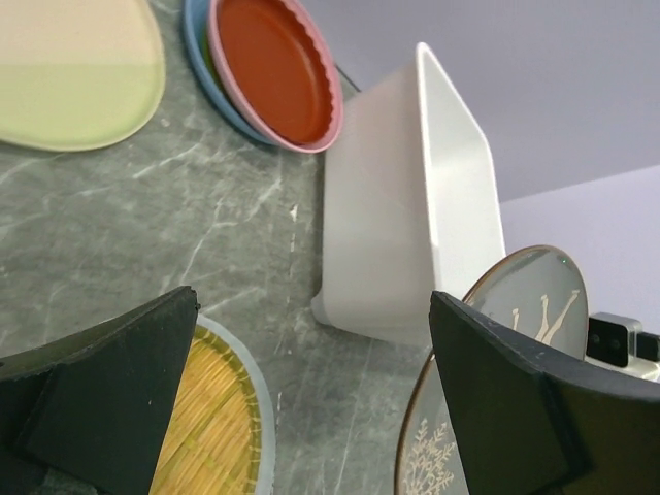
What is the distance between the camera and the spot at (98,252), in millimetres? approx. 292 mm
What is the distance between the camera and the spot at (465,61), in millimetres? approx. 627 mm
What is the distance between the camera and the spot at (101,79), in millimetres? approx. 310 mm
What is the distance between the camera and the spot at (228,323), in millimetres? approx. 375 mm
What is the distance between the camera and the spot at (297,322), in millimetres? approx. 452 mm
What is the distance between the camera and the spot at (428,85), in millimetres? approx. 517 mm
